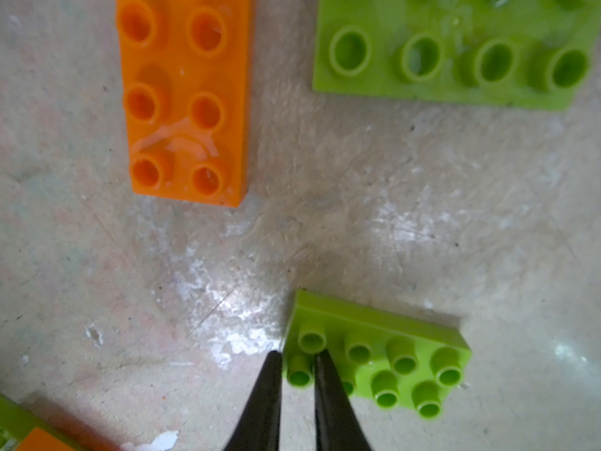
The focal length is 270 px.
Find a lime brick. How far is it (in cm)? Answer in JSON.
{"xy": [390, 367], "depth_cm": 9.5}
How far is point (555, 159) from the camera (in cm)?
7.8
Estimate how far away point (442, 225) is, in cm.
8.7
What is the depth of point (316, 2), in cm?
6.8
